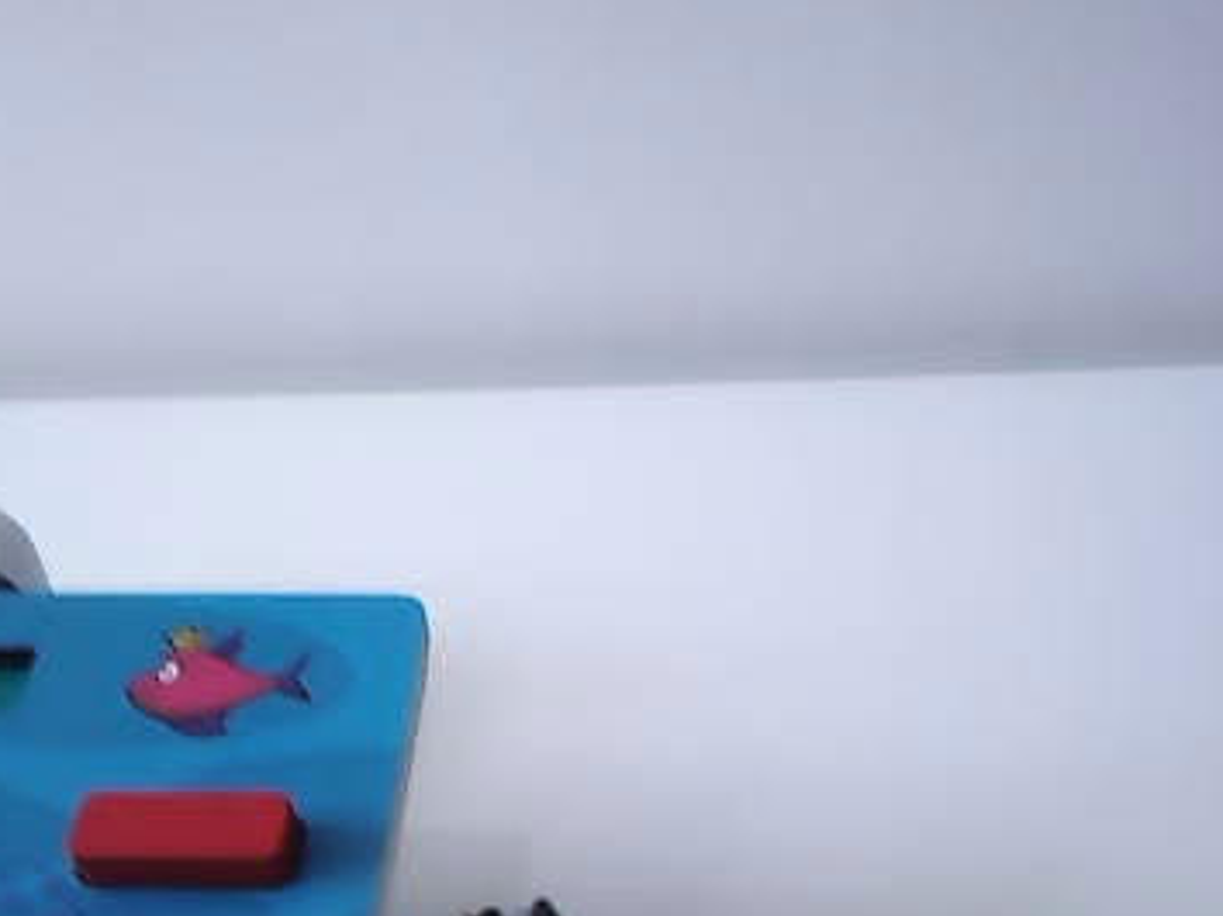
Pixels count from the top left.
**Camera distance of the small red bar at (139,838), in centimeters?**
23.6

**What's the overall length of the small red bar at (139,838), in centimeters?**
3.5

**Find the true width of the small red bar at (139,838). [centimeters]**
1.4

